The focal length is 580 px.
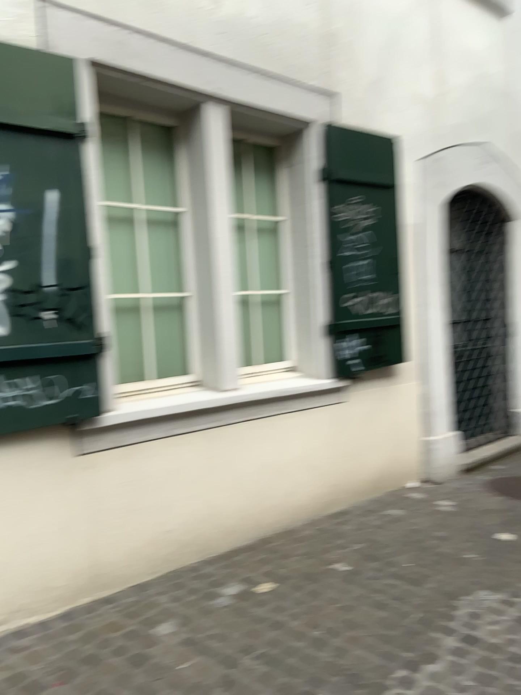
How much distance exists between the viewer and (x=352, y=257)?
12.9 feet

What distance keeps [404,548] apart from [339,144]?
2581 mm

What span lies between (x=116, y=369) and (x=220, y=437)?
70 cm

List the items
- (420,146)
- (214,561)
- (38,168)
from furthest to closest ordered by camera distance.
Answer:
(420,146) → (214,561) → (38,168)

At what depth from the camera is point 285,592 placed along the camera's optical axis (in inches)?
111

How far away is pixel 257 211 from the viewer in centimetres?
394

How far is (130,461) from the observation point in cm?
293

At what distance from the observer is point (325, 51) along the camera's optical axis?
12.5ft

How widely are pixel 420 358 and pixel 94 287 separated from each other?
2824 millimetres

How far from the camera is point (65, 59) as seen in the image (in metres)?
2.66

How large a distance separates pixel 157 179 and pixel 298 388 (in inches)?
61.1

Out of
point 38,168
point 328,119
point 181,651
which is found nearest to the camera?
point 181,651

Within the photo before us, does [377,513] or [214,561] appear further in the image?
[377,513]

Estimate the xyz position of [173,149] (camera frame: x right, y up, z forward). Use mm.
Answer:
(-510, 1134, 3455)

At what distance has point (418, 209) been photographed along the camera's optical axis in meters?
4.52

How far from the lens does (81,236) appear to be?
8.71 ft

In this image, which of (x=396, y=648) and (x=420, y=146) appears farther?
(x=420, y=146)

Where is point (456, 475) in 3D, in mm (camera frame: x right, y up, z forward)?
(1611, -1108, 4758)

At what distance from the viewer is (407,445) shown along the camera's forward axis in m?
4.53

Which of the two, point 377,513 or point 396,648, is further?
point 377,513

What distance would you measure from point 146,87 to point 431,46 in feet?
8.58

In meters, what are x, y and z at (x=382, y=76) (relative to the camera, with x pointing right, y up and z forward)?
(0.89, 1.90, 4.18)

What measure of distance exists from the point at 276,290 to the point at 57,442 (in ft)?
6.27
